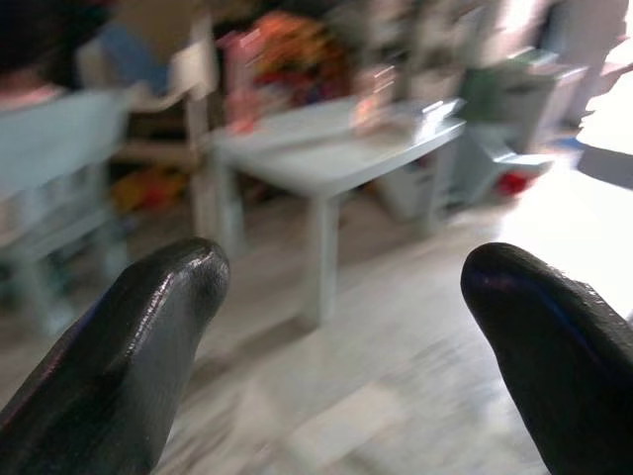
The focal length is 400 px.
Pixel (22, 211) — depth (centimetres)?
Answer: 93.5
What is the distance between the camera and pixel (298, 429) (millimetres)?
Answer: 895
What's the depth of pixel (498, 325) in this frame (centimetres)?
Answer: 8.8
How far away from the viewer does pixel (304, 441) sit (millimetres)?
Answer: 876
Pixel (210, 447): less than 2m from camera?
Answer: Yes
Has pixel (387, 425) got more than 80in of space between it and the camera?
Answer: No
